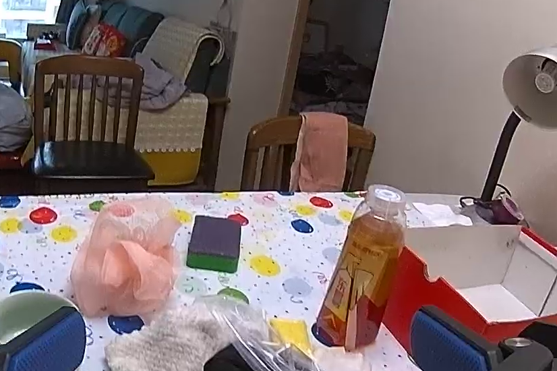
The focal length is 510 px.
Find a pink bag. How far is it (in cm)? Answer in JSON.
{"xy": [125, 266], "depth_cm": 52.1}
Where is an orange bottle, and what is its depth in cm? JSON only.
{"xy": [349, 318], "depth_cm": 53.8}
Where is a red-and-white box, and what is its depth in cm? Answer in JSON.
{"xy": [495, 278], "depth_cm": 73.6}
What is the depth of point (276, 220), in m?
0.843
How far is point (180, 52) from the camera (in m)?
2.380
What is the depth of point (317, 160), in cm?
147.3
